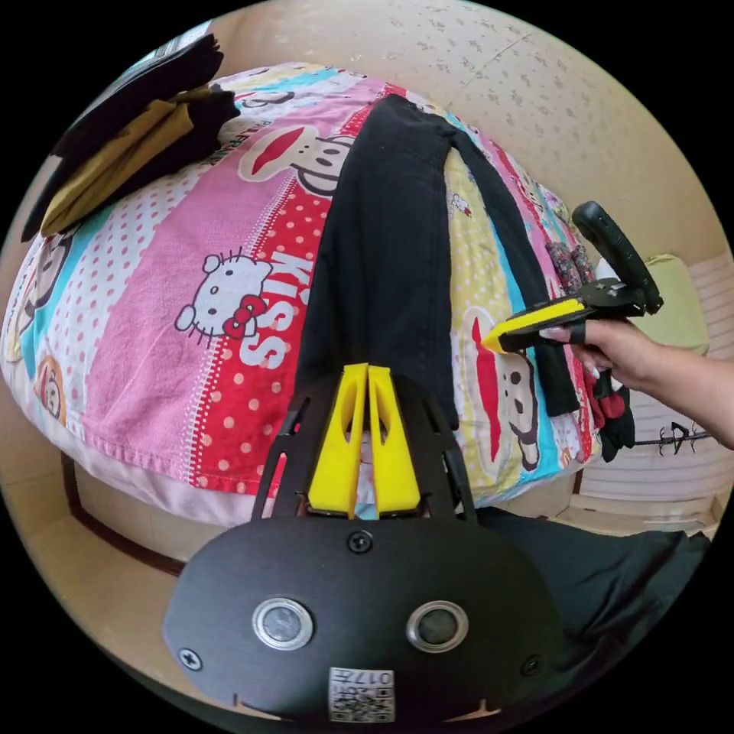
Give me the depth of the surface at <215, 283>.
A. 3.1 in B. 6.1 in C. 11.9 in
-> C. 11.9 in
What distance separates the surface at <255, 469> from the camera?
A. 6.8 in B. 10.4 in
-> B. 10.4 in
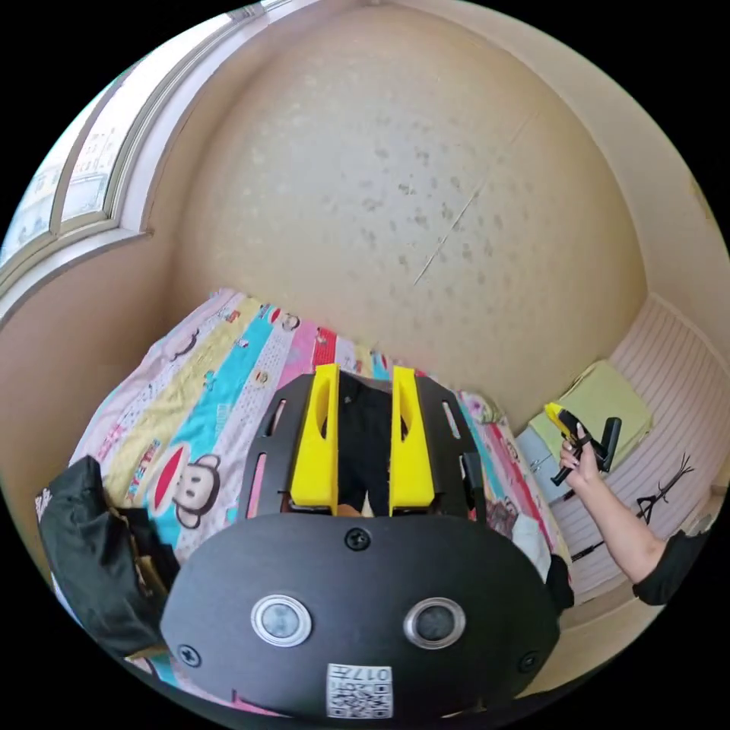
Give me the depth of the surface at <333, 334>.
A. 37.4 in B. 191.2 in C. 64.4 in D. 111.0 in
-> C. 64.4 in
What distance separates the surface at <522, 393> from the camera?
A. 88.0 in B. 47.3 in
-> A. 88.0 in
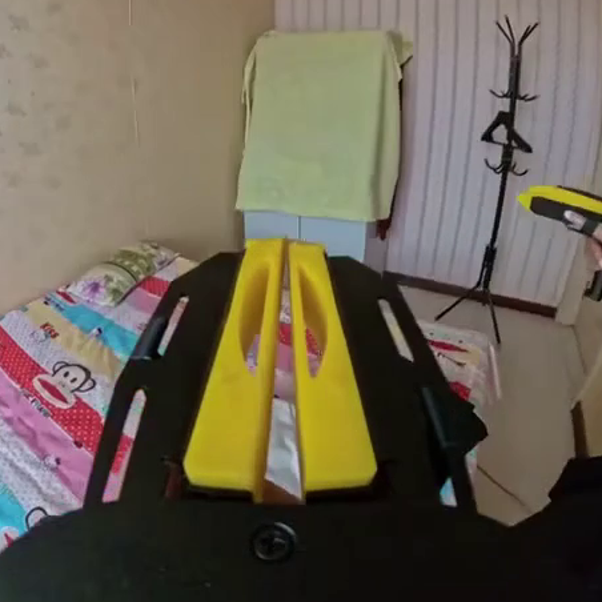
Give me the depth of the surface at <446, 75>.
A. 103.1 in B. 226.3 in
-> A. 103.1 in
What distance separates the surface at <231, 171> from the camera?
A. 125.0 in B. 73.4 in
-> A. 125.0 in
